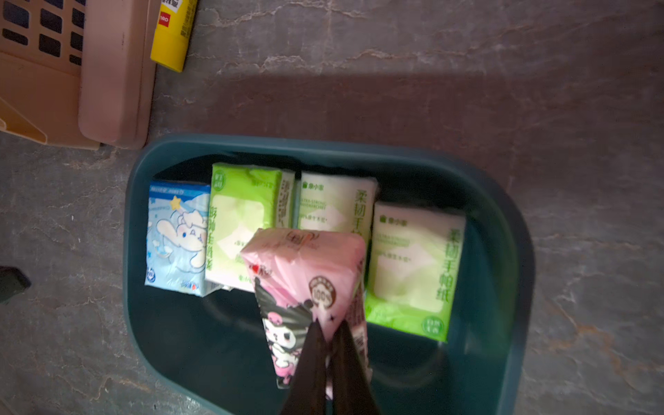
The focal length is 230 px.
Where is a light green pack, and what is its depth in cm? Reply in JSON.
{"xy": [418, 237], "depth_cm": 13.7}
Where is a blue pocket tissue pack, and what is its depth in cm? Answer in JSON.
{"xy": [178, 205], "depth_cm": 16.0}
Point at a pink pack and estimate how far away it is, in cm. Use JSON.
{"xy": [305, 267], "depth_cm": 8.4}
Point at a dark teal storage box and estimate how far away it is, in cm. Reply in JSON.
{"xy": [199, 339], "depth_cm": 19.5}
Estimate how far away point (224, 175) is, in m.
0.148
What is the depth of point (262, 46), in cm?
20.1
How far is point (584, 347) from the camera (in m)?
0.141
